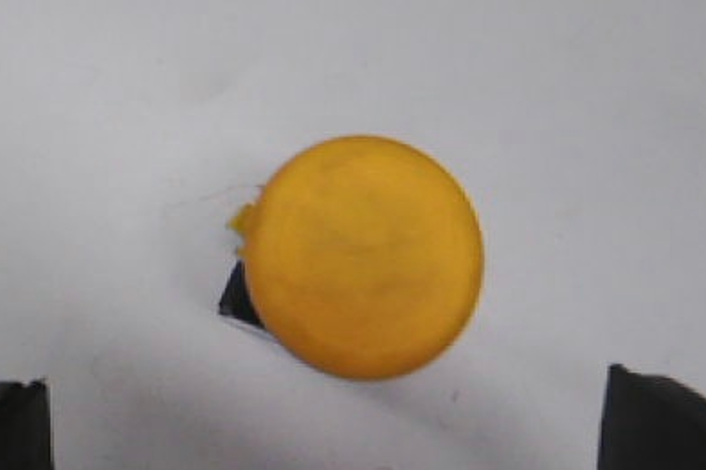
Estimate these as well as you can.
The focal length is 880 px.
[INFO] the yellow button depth estimate: 5in
